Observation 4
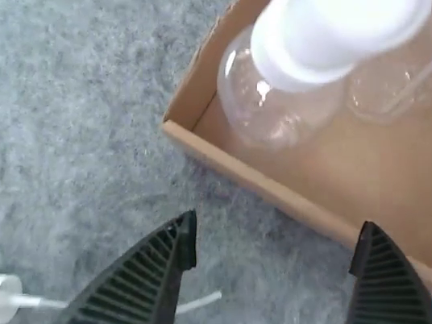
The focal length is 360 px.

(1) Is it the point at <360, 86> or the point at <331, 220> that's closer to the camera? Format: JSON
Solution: {"answer": "point at <331, 220>"}
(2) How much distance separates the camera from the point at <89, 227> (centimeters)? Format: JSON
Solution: {"answer_cm": 19.8}
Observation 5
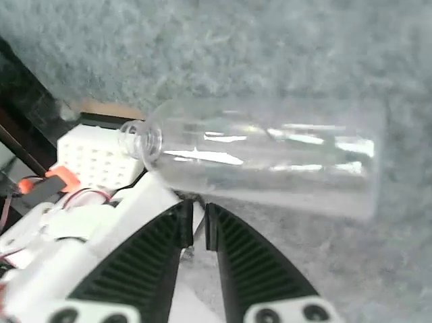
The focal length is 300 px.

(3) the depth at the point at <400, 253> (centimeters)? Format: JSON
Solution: {"answer_cm": 16.4}
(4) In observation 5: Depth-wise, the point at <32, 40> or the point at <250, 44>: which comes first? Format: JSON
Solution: {"answer": "point at <250, 44>"}
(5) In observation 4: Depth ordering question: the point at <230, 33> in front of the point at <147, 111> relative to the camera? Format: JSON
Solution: {"answer": true}
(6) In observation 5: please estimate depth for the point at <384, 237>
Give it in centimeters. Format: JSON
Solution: {"answer_cm": 16.2}
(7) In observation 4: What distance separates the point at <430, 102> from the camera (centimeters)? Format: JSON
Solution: {"answer_cm": 20.5}
